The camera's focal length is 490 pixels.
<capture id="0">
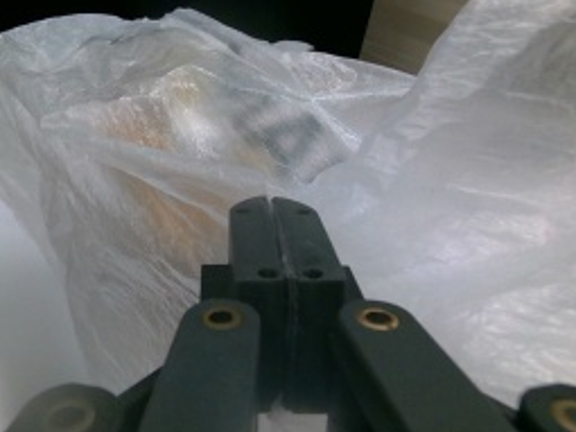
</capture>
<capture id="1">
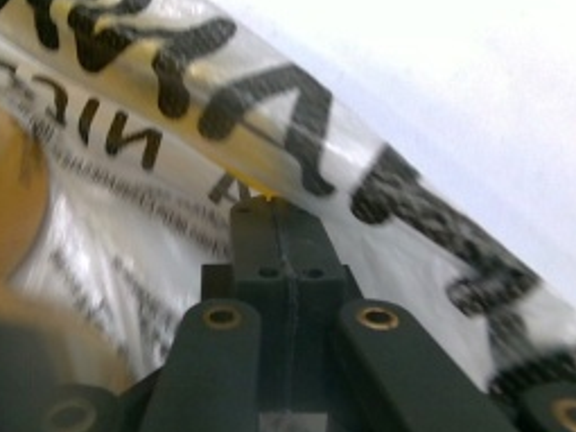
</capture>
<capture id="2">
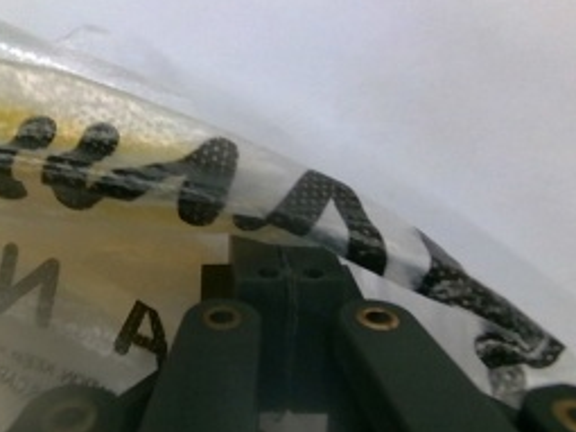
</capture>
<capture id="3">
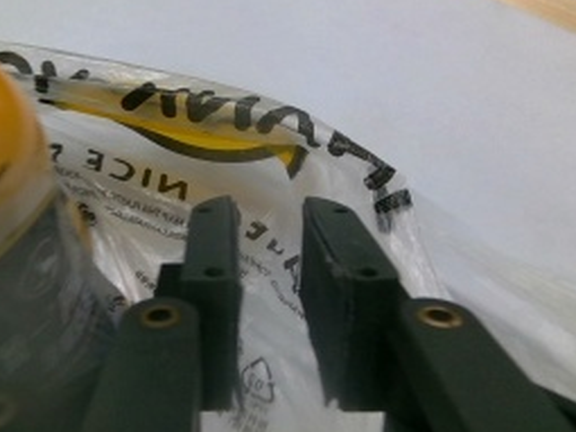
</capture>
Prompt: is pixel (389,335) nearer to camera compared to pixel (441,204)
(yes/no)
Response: Yes.

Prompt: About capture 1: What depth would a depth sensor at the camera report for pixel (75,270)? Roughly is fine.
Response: ~10 cm.

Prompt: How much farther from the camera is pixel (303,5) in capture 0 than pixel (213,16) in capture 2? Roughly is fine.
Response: 115 cm.

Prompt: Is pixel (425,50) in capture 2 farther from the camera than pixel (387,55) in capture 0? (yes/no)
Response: No.

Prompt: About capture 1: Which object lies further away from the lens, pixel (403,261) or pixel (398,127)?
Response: Pixel (398,127).

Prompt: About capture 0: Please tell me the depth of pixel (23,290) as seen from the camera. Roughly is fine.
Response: ~32 cm.

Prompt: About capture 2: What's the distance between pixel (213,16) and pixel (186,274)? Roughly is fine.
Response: ~8 cm.

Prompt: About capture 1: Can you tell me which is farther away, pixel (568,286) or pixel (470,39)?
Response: Pixel (470,39).

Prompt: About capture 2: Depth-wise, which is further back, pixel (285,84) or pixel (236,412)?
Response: Pixel (285,84).

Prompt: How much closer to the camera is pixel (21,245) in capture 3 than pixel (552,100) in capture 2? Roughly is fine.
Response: 5 cm.

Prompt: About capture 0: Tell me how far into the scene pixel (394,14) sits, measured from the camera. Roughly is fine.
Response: ~170 cm.

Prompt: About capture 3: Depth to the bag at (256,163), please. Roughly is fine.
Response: ~21 cm.

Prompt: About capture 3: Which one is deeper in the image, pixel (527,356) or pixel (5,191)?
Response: Pixel (527,356).

